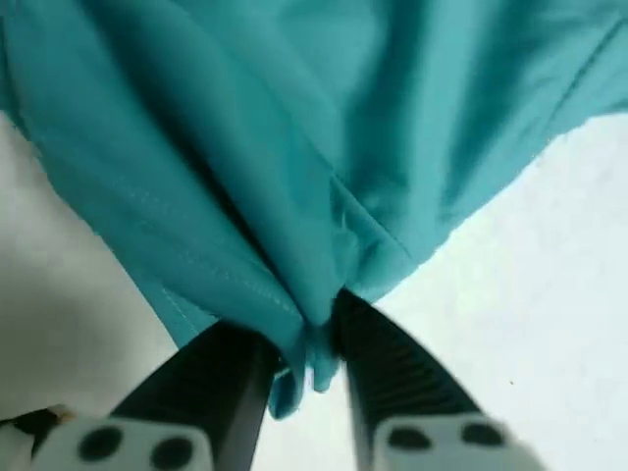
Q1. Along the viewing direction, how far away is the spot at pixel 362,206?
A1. I'd estimate 13.8 cm.

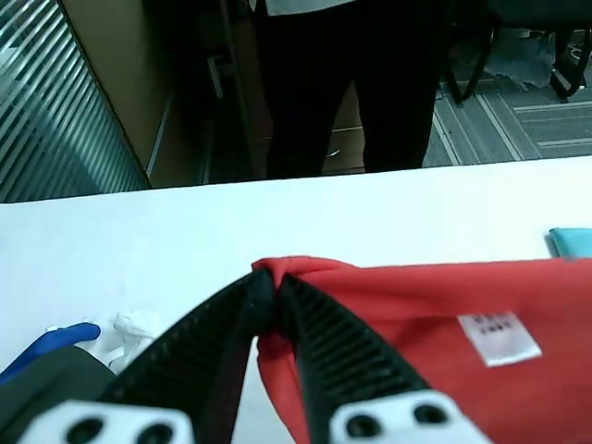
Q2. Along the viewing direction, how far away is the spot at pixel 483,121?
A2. I'd estimate 186.1 cm.

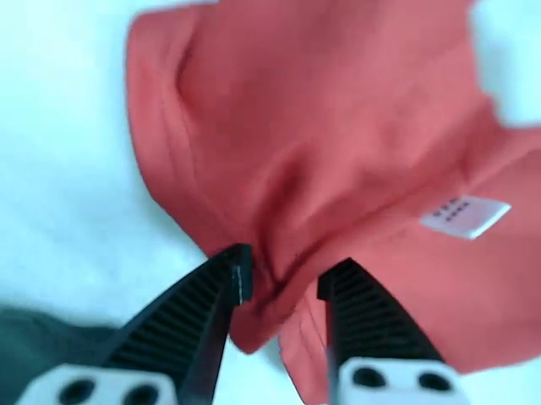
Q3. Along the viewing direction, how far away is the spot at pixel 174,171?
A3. I'd estimate 14.0 cm.

